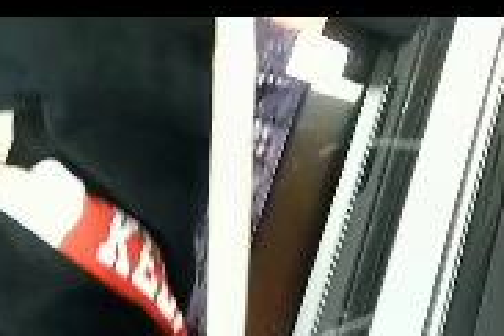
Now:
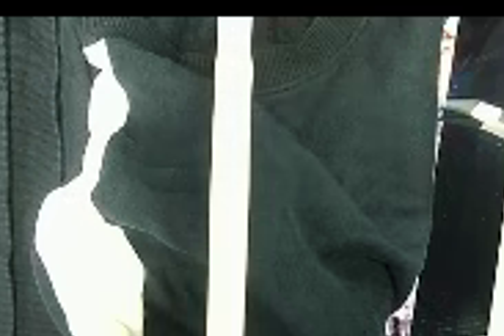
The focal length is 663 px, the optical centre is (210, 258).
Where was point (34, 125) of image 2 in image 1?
out of view
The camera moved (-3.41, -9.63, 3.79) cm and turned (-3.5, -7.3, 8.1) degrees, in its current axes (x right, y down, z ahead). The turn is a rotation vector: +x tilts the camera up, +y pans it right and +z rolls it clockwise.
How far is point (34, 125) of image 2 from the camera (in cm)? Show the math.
Same point in image 1: out of view, so can't triangulate
Depth by eye ≈ 28.7 cm
